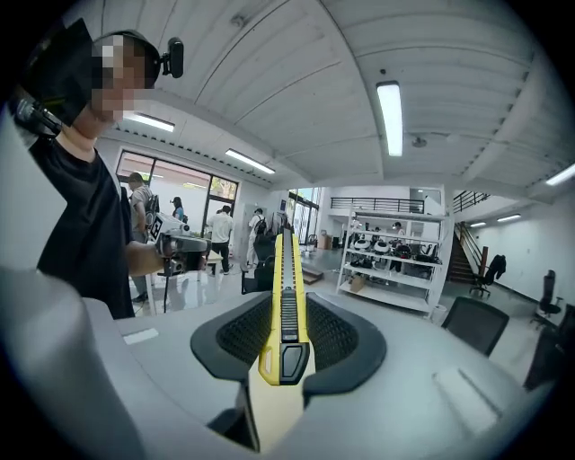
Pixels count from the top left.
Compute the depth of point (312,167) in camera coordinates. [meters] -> The depth is 3.216 meters.
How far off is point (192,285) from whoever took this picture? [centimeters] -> It's 222.4 centimeters away.
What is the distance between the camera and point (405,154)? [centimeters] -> Roughly 179.4 centimeters.
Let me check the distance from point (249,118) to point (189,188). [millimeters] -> Just about 2761 millimeters.
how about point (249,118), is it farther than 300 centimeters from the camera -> No.
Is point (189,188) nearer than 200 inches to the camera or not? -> Yes.
